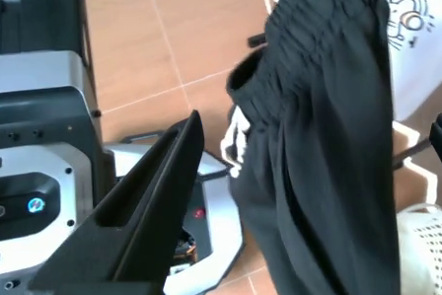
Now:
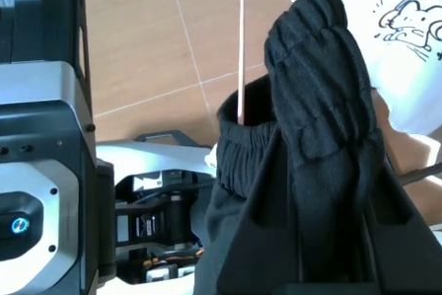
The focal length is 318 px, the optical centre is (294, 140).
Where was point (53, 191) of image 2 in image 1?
[68, 171]
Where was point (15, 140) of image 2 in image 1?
[26, 126]
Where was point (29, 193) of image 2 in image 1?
[44, 173]
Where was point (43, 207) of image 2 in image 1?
[60, 186]
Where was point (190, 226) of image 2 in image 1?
[183, 224]
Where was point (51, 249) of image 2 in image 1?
[70, 223]
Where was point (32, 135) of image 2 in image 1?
[42, 121]
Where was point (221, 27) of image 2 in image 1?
[200, 30]
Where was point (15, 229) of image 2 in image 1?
[31, 208]
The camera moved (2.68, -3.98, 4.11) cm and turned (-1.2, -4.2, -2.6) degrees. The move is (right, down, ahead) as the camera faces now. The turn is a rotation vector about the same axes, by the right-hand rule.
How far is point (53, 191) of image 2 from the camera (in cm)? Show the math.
Same point in image 1: (68, 171)
Lens distortion: small
Corrected for the turn = (68, 171) rotated by (1.2, 4.2, 2.6) degrees = (101, 154)
Parallax in x = 101 - 53 = 48 px
Pixels from centre = 101 - 294 = -193 px
Depth = (focal length * move right - pixels from centre * move ahead) / parallax = (318 * 2.68 - (-193) * 4.11) / 48 = (852.24 - (-793.23)) / 48 = 1645.47 / 48 = 34.3 cm
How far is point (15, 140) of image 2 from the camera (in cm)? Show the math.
Same point in image 1: (26, 126)
Lens distortion: too large to triangulate
Depth ≈ 36.0 cm
